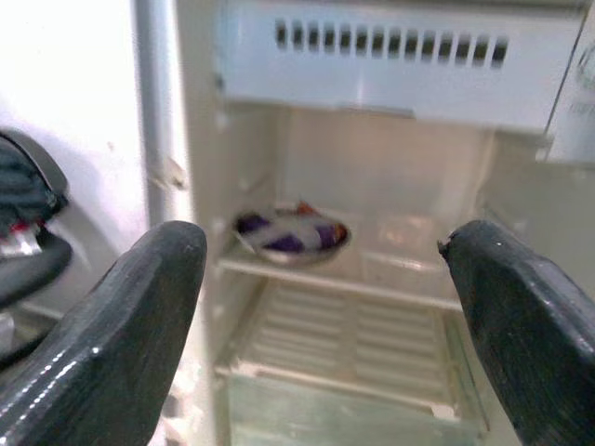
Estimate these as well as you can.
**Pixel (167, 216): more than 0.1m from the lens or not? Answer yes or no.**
Yes

